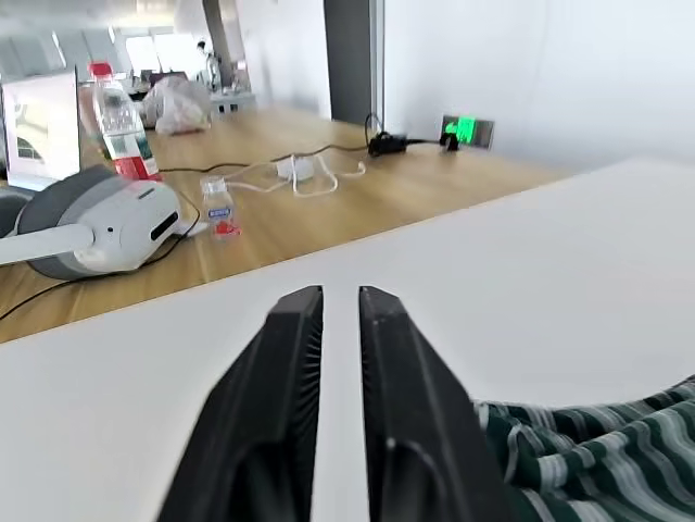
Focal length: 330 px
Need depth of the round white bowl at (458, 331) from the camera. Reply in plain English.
I don't see a round white bowl.
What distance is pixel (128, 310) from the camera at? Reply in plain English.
That's 33.3 centimeters.
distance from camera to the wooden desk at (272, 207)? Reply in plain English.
Roughly 55.2 centimeters.
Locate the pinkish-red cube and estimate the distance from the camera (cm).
I can't tell, because I don't see any pinkish-red cube.
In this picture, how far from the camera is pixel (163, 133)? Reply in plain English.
113.3 centimeters.
